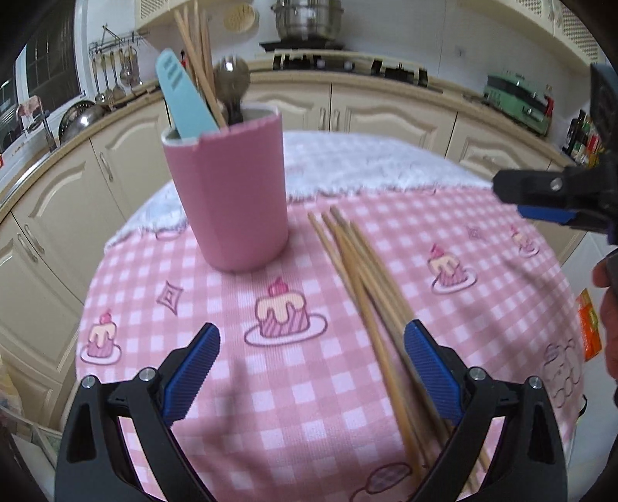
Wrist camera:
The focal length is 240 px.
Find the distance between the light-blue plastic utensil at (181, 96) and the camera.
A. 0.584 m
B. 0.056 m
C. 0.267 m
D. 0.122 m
D
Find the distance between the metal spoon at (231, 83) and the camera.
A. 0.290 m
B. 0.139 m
B
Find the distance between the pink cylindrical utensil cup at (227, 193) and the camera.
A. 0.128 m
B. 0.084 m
A
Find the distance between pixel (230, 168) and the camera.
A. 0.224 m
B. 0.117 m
B
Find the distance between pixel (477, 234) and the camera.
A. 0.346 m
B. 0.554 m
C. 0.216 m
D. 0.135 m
C
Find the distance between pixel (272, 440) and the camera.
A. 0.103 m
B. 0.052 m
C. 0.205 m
A
